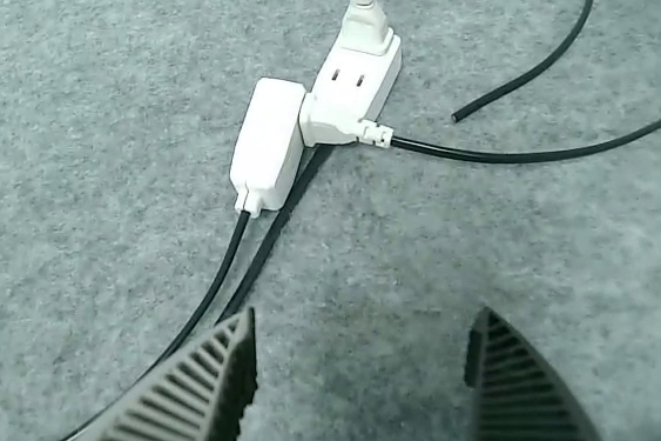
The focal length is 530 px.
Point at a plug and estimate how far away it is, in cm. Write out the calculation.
Pixel: (269, 147)
Opposite edges: (253, 217), (284, 80)
Apparent size = √((284 − 253)² + (217 − 80)²) = 140 px
Actual size ≈ 5.8 cm
Distance = focal length × actual size ÷ apparent size = 530 × 5.8 ÷ 140 = 22.0 cm
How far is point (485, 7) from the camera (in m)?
0.279
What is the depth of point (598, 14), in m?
0.266
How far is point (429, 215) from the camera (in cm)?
22.1
